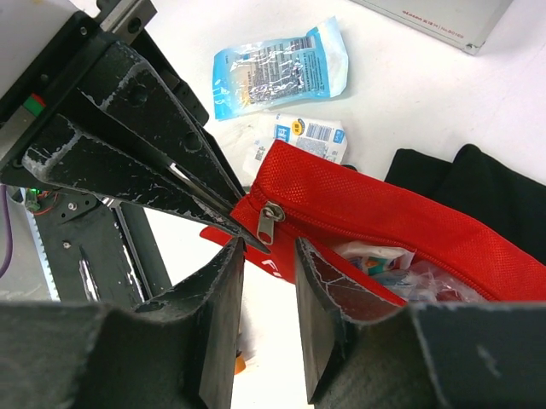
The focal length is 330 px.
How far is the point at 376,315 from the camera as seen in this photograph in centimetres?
6.6

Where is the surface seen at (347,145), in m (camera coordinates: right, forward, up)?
(0.090, 0.399, 0.072)

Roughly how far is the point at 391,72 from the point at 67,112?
0.382 meters

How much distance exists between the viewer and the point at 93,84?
10.6cm

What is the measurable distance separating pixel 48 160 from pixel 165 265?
34.2 cm

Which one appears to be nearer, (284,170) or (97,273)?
(284,170)

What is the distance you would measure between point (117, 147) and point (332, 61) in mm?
340

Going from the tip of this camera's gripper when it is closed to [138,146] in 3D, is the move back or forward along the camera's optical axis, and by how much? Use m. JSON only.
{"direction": "back", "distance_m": 0.018}

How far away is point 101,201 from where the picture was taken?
16.49 inches

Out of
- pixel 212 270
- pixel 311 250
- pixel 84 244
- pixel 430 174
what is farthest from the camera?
pixel 84 244

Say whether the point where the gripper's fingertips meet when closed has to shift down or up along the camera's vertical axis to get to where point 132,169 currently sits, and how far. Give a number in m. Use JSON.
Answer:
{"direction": "up", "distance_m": 0.031}

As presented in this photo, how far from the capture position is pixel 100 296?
0.435 meters

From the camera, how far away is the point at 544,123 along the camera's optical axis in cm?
36.0

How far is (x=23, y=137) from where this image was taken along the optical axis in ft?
0.345

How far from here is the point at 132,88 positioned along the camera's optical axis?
10.9cm

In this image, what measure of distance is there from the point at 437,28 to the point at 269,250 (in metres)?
0.357

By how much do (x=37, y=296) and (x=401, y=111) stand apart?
533mm

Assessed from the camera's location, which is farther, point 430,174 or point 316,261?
point 430,174

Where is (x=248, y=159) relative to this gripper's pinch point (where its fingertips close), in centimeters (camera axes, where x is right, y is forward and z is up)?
(-2.7, 25.3, 7.2)

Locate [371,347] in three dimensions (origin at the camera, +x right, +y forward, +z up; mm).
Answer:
(14, 47, -20)

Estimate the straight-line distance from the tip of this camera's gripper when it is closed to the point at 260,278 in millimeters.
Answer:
259

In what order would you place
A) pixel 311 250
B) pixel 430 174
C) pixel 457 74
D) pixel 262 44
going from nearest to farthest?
pixel 311 250 < pixel 430 174 < pixel 457 74 < pixel 262 44

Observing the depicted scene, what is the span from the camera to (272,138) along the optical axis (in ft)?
1.321

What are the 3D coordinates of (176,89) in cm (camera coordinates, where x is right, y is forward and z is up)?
(-4.6, 15.7, 5.5)

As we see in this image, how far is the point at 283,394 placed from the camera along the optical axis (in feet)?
1.240

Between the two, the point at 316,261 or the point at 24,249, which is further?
the point at 24,249

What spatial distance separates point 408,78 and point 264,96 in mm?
175
